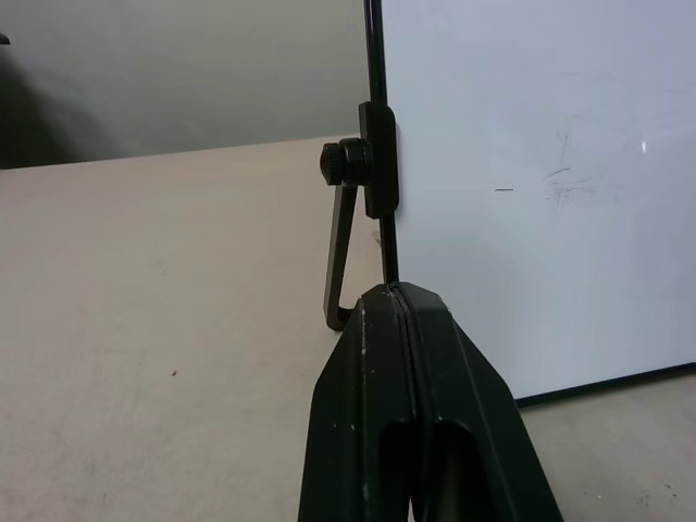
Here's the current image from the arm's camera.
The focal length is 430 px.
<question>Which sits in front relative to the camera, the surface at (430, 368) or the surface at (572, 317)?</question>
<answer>The surface at (430, 368).</answer>
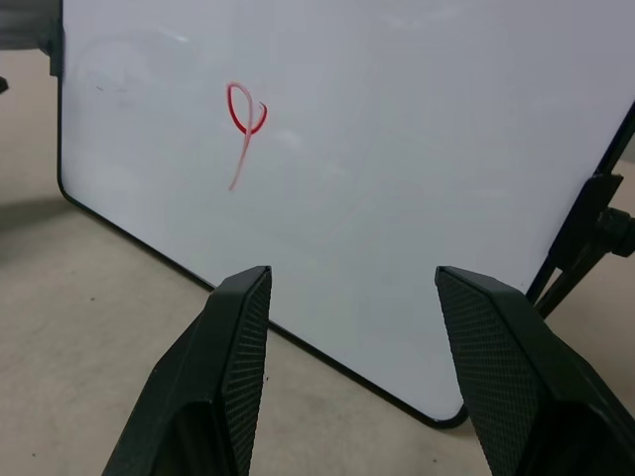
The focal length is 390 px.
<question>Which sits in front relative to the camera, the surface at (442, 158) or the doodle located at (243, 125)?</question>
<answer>The surface at (442, 158).</answer>
